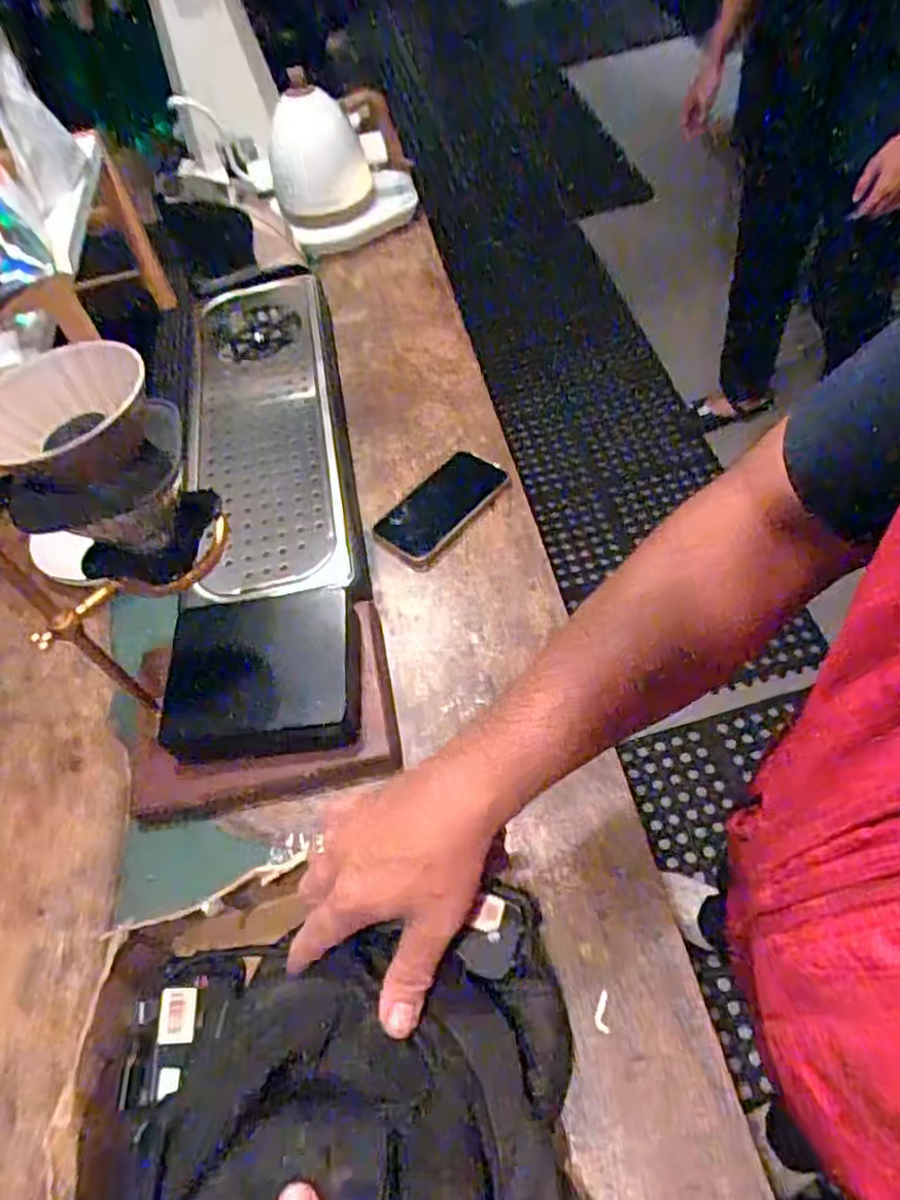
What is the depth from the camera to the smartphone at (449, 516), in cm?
73.6
